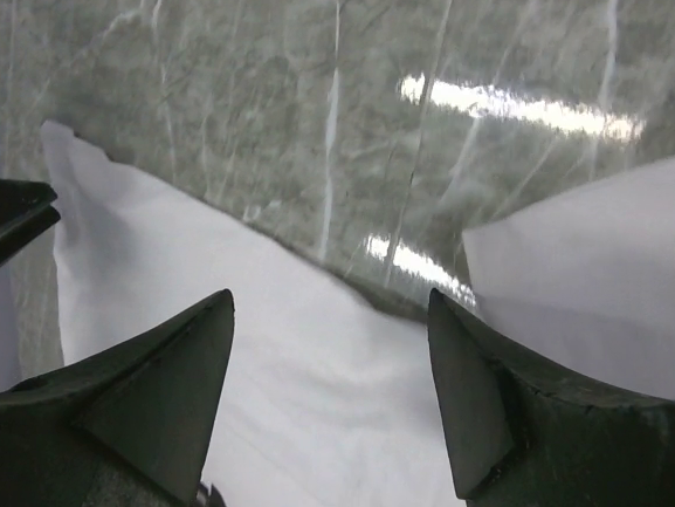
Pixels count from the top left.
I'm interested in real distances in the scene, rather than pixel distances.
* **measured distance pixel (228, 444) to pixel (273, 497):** 0.04 meters
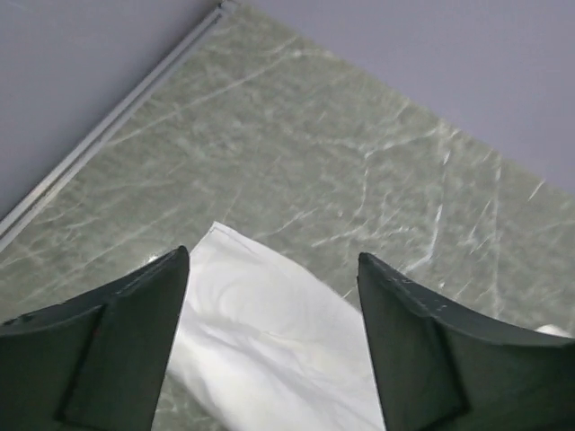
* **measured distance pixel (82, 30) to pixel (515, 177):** 0.68 meters
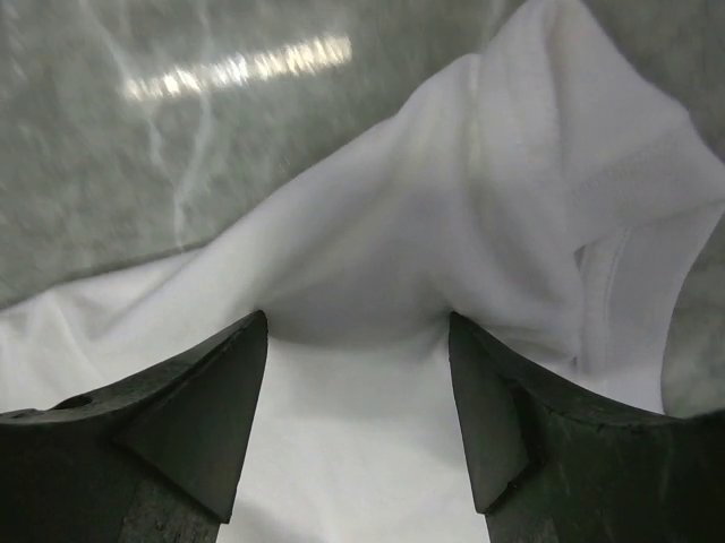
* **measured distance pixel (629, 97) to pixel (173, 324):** 0.16 meters
